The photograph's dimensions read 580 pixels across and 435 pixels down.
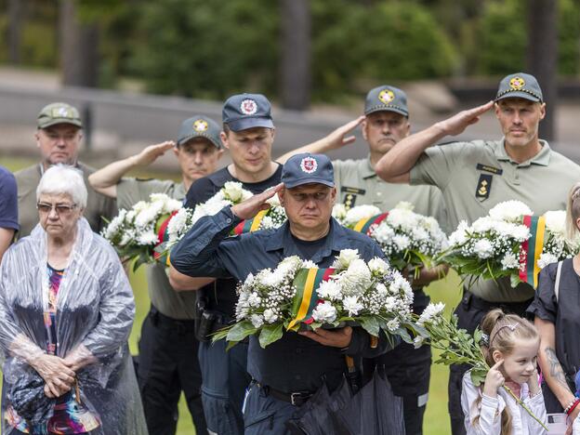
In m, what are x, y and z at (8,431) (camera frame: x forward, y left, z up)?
(13.44, 1.66, -1.26)

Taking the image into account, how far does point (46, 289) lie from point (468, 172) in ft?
10.2

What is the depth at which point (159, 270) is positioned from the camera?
16.3 meters

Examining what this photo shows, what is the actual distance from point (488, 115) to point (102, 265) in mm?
48629

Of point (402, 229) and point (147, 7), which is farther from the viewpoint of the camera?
point (147, 7)

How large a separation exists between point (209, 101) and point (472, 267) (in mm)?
44295

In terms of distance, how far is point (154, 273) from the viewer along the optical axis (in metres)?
16.4

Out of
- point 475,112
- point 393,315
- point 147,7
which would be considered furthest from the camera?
point 147,7

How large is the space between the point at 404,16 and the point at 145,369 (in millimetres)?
53748

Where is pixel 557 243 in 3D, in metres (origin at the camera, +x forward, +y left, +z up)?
(13.39, -1.57, -0.15)

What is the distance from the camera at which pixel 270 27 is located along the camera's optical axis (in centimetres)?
5897

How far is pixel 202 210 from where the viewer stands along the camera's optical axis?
45.5 ft

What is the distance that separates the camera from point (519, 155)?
14560 millimetres

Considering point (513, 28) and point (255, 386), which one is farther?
point (513, 28)

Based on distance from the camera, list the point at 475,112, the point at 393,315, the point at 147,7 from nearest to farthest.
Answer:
the point at 393,315
the point at 475,112
the point at 147,7

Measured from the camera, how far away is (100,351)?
43.6 ft

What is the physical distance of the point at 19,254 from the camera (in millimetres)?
13447

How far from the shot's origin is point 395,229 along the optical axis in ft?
48.3

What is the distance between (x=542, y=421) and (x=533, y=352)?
0.39m

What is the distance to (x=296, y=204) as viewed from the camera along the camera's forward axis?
40.1 feet

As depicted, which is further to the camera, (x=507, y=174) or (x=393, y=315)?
(x=507, y=174)

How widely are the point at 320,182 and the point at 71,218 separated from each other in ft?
6.44

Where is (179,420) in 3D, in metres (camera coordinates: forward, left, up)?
(20.73, 1.00, -1.85)
